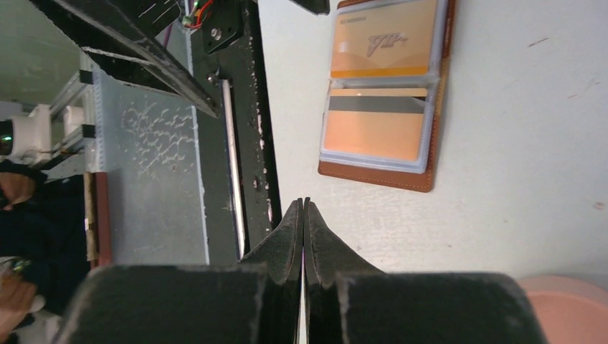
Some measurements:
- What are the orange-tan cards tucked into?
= clear plastic pockets
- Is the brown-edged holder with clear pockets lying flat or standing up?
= lying flat
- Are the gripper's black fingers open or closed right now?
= The gripper is closed, with its fingers together.
- What distance separates the open wallet seen at <376, 177> from the spot at <252, 73> in millimeters? Leave out the unit.
= 197
